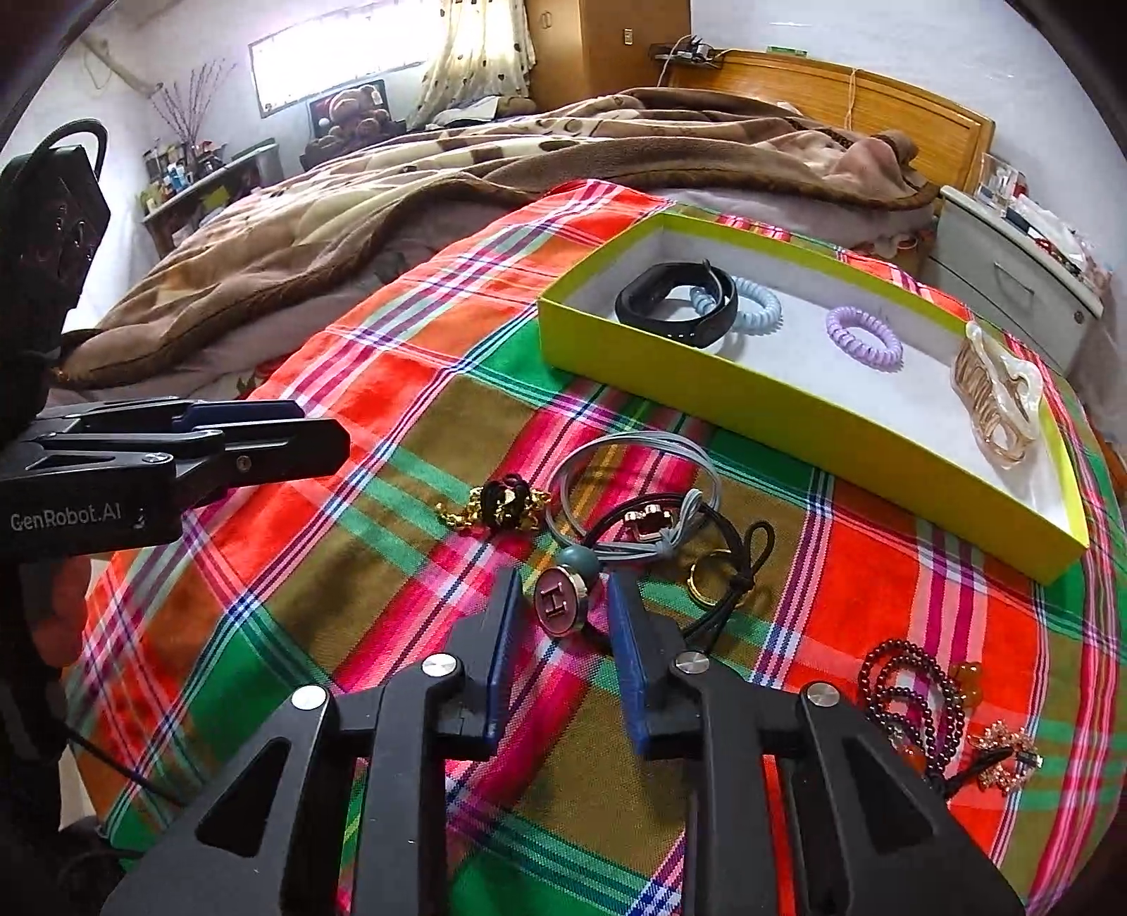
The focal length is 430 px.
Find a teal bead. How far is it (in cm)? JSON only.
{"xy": [577, 558], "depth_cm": 12.1}
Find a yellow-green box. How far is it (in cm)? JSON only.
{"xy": [882, 453], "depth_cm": 12.2}
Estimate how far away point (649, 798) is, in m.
0.086
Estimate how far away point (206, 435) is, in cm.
8.4
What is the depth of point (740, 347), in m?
0.191
